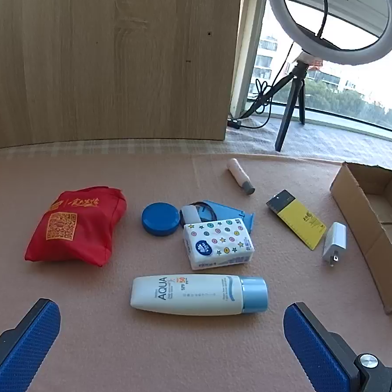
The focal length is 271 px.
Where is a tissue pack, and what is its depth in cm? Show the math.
Pixel: (217, 243)
Endpoints: (215, 220), (222, 266)
Size in pixels = sqrt((222 - 215)^2 + (266 - 220)^2) = 47 px
Physical size: about 5.7 cm
Distance = focal length * physical size / size in pixels = 271 * 5.7 / 47 = 32.9 cm
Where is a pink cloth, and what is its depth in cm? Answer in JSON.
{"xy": [127, 384], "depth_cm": 22.5}
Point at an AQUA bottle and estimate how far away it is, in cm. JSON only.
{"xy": [198, 294], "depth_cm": 26.7}
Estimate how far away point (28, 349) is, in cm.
7.7
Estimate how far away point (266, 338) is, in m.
0.264
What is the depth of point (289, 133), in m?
0.571
